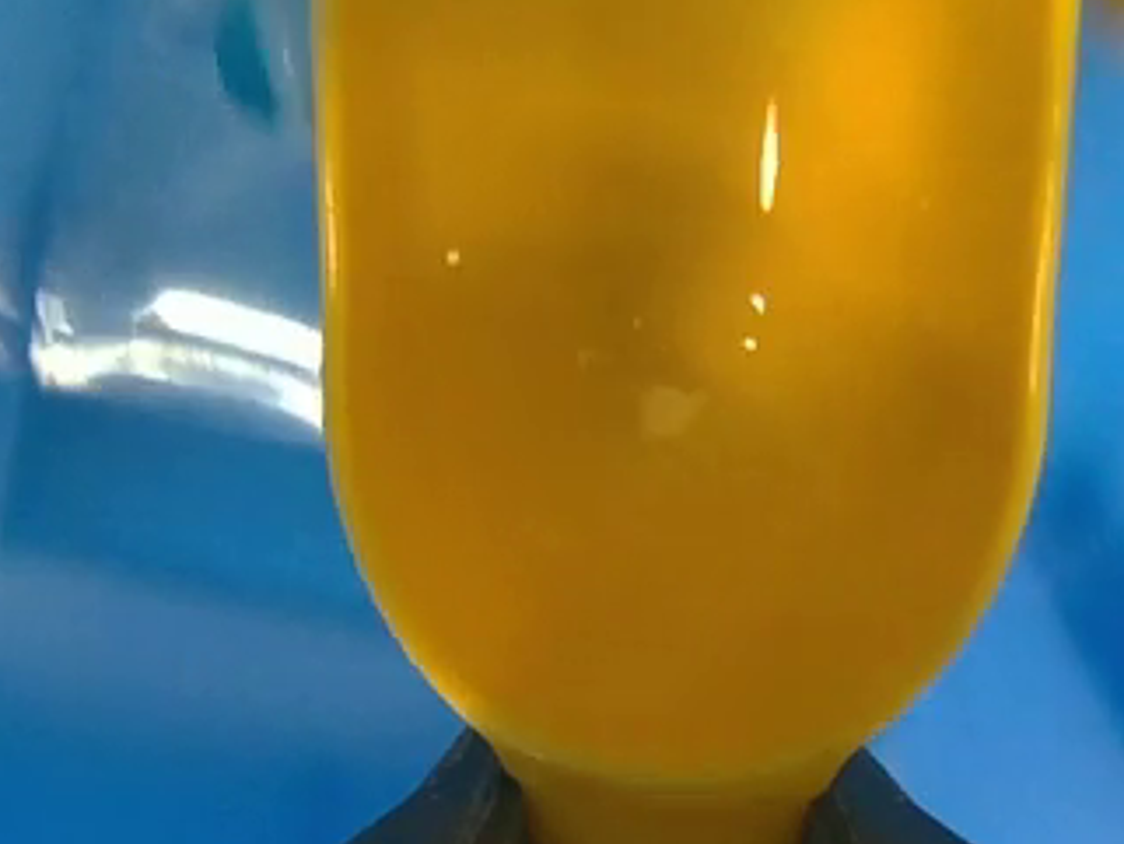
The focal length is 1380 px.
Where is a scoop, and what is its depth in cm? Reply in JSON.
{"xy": [698, 103], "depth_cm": 10.7}
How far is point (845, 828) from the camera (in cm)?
9.8
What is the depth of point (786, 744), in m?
0.114
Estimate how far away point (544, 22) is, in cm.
10.6
